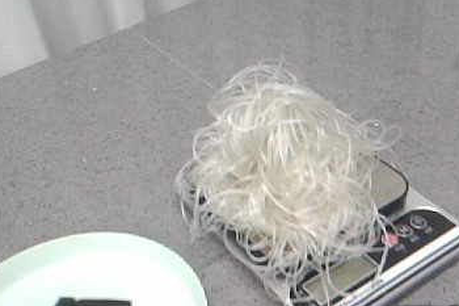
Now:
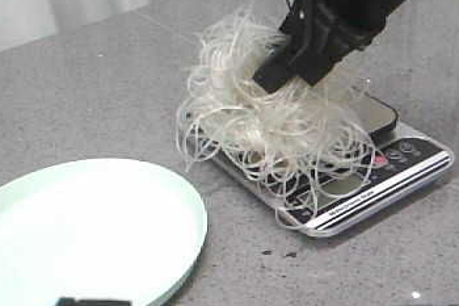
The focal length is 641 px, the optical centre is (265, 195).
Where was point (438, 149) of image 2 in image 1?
[451, 224]
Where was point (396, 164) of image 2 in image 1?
[407, 244]
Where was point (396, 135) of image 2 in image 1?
[407, 206]
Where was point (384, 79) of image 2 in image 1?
[393, 122]
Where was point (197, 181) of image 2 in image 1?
[196, 255]
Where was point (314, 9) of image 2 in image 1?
moved
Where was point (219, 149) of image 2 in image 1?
[223, 224]
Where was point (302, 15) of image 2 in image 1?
moved
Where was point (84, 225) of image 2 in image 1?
out of view
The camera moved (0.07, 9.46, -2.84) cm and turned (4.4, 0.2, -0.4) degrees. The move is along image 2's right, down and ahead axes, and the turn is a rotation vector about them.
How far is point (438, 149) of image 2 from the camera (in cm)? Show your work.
In image 1: (451, 224)
Lens distortion: small
Corrected for the turn = (451, 224) rotated by (-4.4, -0.2, 0.4) degrees = (449, 275)
Disparity in y = 275 - 149 = 126 px
Pixels from centre = 275 - 195 = 80 px
Depth = (focal length * move down - pixels from centre * move ahead) / disparity = (641 * 9.46 - 80 * (-2.84)) / 126 = (6063.86 - (-227.2)) / 126 = 6291.06 / 126 = 49.9 cm
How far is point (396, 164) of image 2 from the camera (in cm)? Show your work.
In image 1: (407, 244)
Lens distortion: small
Corrected for the turn = (407, 244) rotated by (-4.4, -0.2, 0.4) degrees = (405, 295)
Disparity in y = 295 - 164 = 131 px
Pixels from centre = 295 - 195 = 100 px
Depth = (focal length * move down - pixels from centre * move ahead) / disparity = (641 * 9.46 - 100 * (-2.84)) / 131 = (6063.86 - (-284)) / 131 = 6347.86 / 131 = 48.5 cm
